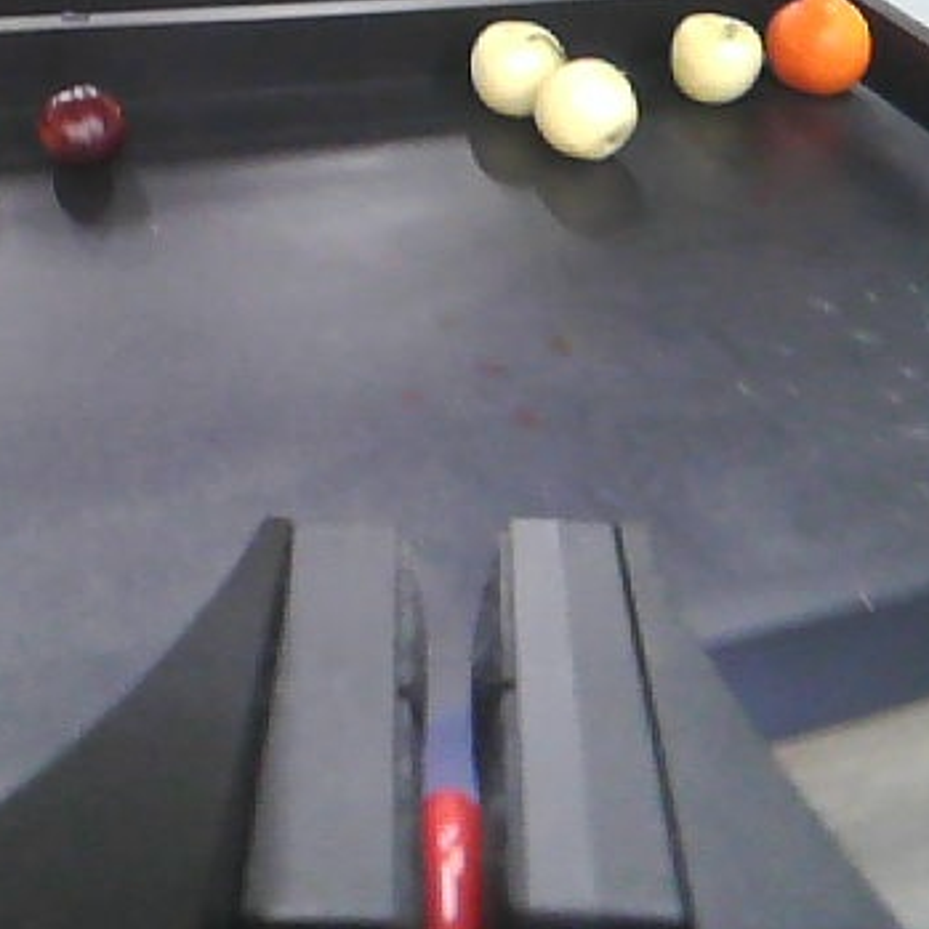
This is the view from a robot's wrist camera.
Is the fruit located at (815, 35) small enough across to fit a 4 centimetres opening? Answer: no
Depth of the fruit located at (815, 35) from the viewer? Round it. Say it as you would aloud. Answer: one hundred seventeen centimetres
